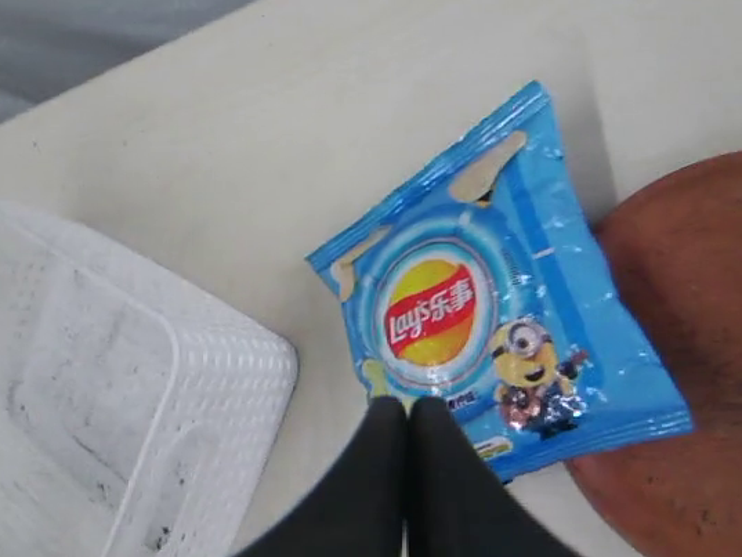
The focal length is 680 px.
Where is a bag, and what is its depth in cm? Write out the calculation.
Location: (491, 293)
Endpoints: (423, 169), (554, 462)
Apparent span = √((554 − 423)² + (462 − 169)²) = 321 px
Physical span ≈ 12.4 cm
Distance = focal length × physical span ÷ apparent span = 680 × 12.4 ÷ 321 = 26.3 cm
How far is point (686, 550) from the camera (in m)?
0.236
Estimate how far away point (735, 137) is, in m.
0.256
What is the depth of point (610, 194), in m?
0.274
